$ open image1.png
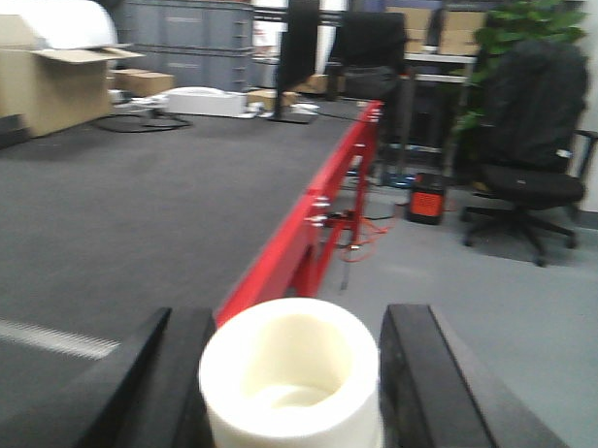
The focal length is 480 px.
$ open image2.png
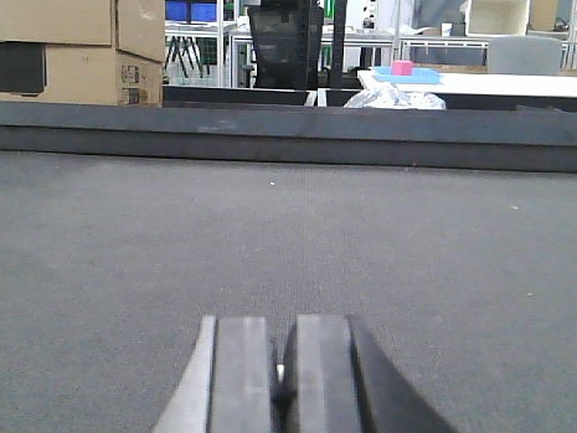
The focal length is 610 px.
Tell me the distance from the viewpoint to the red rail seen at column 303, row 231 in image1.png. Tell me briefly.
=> Close to 1.022 m.
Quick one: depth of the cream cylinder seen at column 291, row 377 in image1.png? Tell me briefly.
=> Estimated at 0.113 m.
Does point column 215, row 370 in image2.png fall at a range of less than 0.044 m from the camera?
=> no
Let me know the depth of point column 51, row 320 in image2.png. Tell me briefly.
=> Roughly 0.472 m.
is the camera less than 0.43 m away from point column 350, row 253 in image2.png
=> no
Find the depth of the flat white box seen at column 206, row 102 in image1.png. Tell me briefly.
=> Close to 1.791 m.
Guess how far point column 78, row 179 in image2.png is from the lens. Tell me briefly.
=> It's about 0.817 m away.
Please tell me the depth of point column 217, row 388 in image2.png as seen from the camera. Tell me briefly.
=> Around 0.094 m.
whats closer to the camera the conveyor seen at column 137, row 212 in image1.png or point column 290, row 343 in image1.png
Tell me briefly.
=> Should be point column 290, row 343 in image1.png.
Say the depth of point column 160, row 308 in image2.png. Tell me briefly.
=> It's about 0.495 m away.
